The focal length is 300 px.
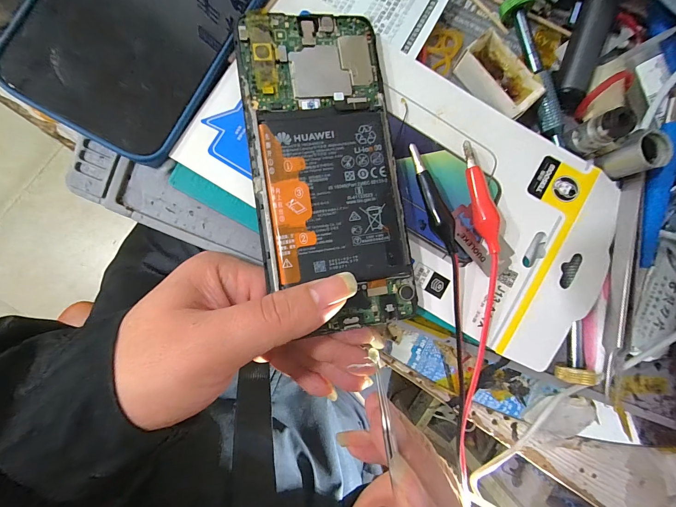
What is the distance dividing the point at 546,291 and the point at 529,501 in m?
0.312

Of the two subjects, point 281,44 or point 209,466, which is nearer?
point 281,44

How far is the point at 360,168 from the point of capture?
0.148m

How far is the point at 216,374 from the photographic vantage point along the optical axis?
0.114 meters

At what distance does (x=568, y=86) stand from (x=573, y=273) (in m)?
0.107

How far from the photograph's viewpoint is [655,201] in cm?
16.9

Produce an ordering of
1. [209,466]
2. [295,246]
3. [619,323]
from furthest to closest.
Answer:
[209,466], [619,323], [295,246]

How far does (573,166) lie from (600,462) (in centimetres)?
18.2

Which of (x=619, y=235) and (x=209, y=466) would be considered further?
(x=209, y=466)

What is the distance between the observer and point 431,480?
12.9 cm

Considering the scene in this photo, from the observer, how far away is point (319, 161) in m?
0.146

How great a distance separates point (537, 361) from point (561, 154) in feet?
0.391

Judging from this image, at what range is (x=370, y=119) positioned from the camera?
0.492ft

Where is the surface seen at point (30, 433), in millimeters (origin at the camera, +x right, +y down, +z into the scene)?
(-108, 63, 105)

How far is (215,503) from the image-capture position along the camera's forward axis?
0.207 metres

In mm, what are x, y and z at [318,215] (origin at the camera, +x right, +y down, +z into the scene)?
(-9, -18, 144)

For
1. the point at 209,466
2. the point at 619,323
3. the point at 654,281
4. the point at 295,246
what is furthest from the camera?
the point at 209,466

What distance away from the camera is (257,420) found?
258 millimetres

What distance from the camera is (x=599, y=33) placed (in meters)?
0.173

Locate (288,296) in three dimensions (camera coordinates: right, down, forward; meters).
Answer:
(-0.021, 0.019, 0.128)

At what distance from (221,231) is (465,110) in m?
0.153

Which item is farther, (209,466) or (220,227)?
(209,466)

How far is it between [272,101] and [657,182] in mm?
216
